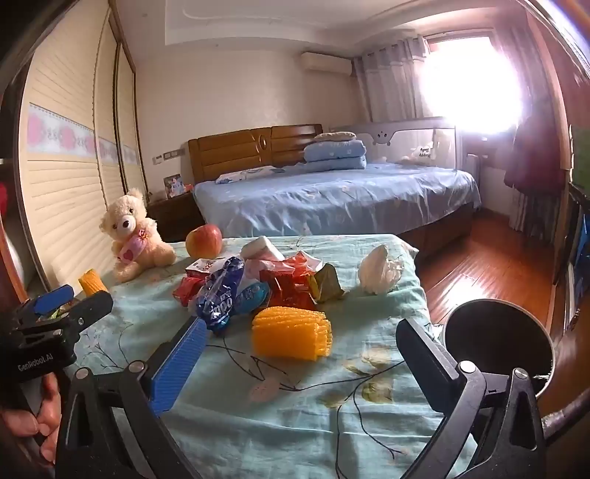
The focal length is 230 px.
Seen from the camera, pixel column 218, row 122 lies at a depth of 2234 millimeters.
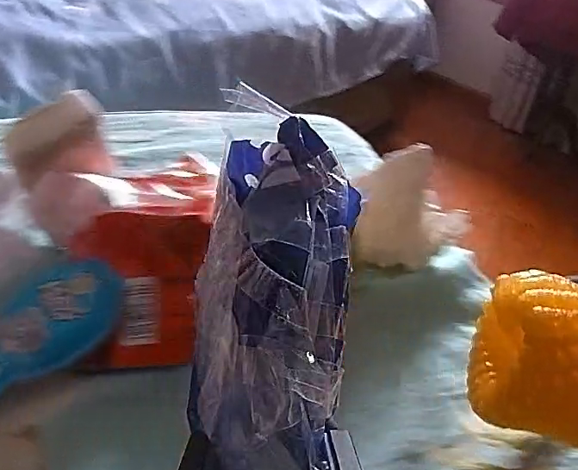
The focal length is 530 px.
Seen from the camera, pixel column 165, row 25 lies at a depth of 687 millimeters.
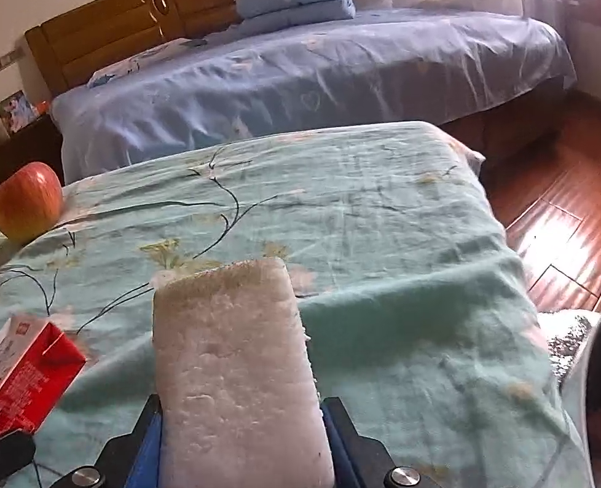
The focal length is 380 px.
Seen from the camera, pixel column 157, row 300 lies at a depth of 120 millimeters.
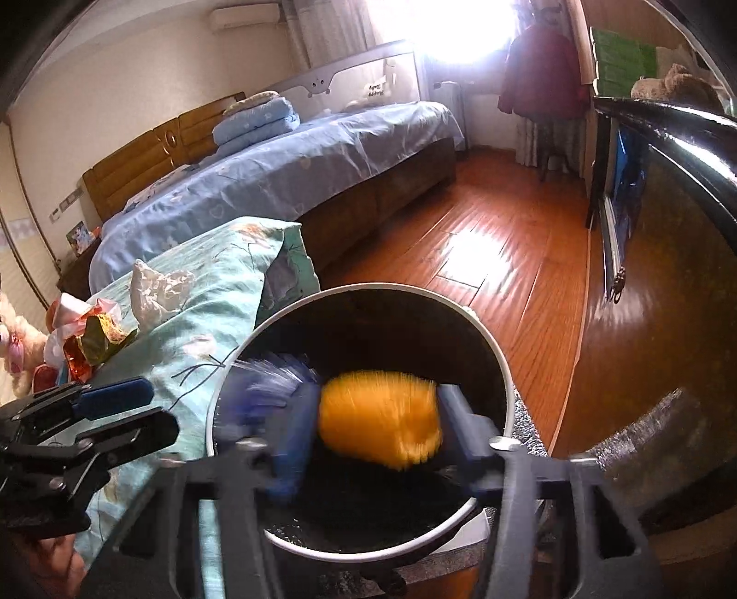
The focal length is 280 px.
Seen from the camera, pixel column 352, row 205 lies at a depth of 972 millimeters.
